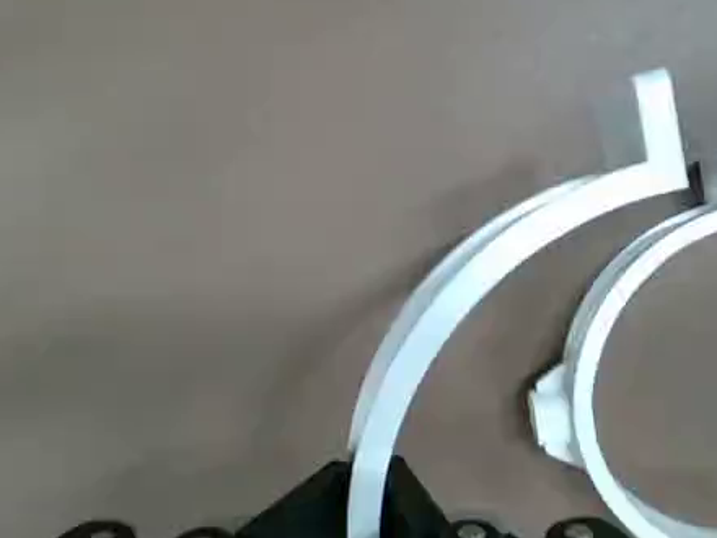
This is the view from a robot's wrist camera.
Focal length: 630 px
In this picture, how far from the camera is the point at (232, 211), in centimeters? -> 22.2cm
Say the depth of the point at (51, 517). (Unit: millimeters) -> 242mm
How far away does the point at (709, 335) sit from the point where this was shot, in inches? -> 8.0in
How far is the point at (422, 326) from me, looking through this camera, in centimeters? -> 13.0cm
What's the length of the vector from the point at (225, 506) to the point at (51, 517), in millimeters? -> 66mm
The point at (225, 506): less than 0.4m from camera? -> yep
